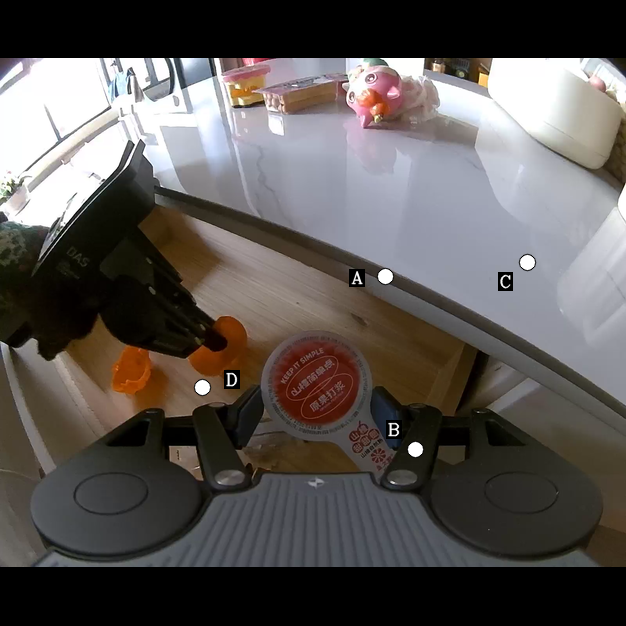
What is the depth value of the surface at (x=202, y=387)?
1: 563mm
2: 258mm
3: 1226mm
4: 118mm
2
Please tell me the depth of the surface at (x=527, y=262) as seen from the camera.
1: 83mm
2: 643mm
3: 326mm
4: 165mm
4
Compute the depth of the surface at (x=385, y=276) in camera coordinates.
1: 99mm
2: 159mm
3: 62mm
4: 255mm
2
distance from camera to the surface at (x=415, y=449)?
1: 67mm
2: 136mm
1
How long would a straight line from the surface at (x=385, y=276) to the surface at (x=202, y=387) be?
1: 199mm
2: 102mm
1
